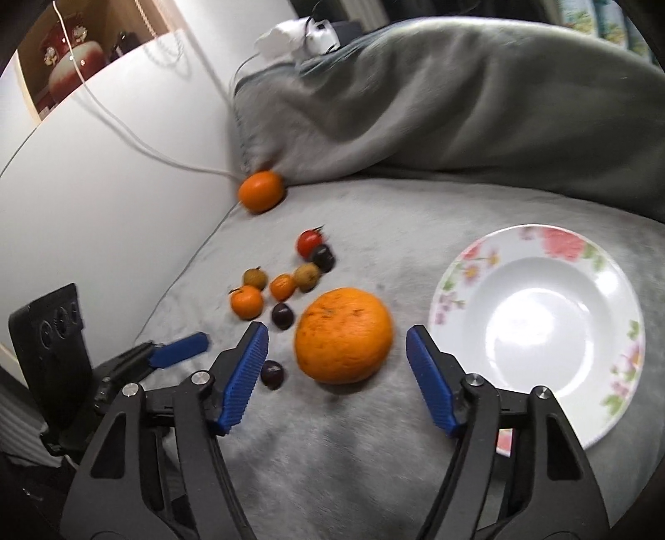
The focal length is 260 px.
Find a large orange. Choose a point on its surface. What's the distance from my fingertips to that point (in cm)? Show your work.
Where the fingertips would meet: pixel (336, 332), depth ~ 12.9 cm
Large orange: pixel (343, 342), depth ~ 15.2 cm
Ahead = object depth - fingertip depth = 15.2 - 12.9 = 2.3 cm
Right of the fingertips ~ 0.4 cm
Down from the fingertips ~ 1.2 cm
Total distance = sqrt(ahead**2 + right**2 + down**2) = sqrt(2.3**2 + 0.4**2 + 1.2**2) = 2.6 cm
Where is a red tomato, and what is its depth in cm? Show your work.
Pixel: (310, 239)
Opposite edges: (299, 253), (321, 227)
Size in pixels = sqrt((321 - 299)**2 + (253 - 227)**2) = 34 px
Real size ~ 4.0 cm
Depth = focal length * real size / size in pixels = 260 * 4.0 / 34 = 30.6 cm
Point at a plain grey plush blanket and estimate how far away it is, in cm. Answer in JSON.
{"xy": [467, 102], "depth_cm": 20.0}
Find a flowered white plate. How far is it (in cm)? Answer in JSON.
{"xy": [534, 306], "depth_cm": 15.3}
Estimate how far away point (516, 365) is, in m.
0.134
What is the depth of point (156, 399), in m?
0.061
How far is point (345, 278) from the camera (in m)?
0.254
